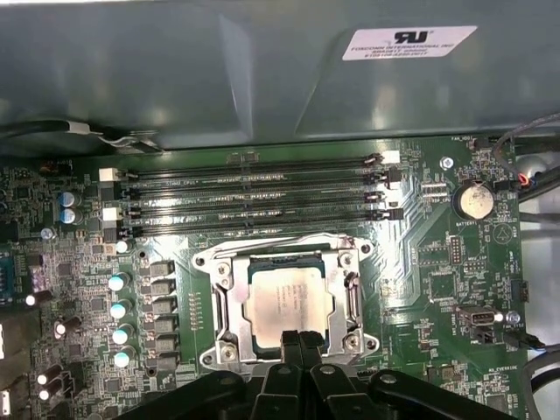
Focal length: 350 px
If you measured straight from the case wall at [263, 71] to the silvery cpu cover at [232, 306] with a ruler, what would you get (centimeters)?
12.9 cm.

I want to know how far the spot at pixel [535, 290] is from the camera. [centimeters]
22.1 cm.

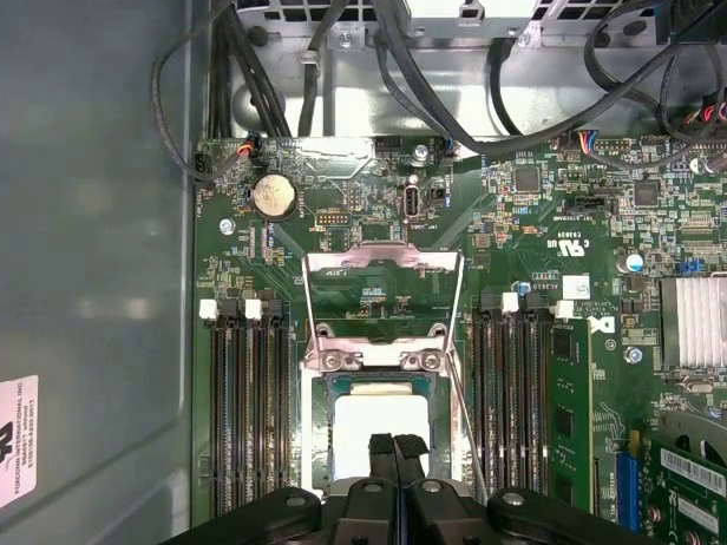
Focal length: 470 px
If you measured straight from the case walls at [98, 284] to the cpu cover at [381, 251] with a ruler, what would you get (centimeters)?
11.8 cm.

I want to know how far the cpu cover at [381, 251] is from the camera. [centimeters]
22.1 cm.

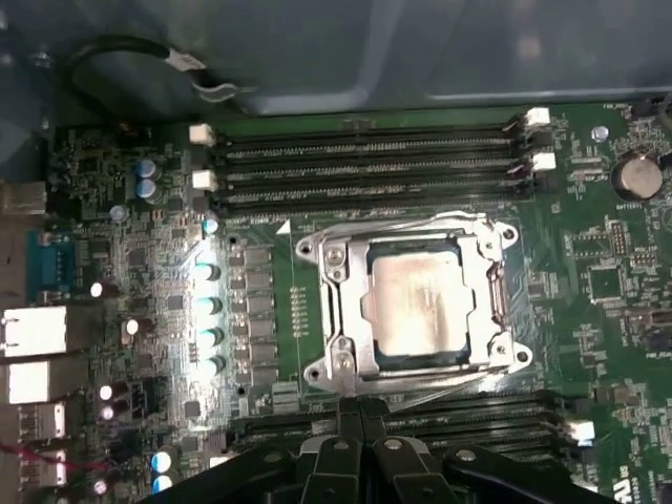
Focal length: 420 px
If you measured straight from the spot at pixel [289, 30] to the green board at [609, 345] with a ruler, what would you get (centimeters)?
19.3 cm.

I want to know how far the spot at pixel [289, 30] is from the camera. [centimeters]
14.1 cm.

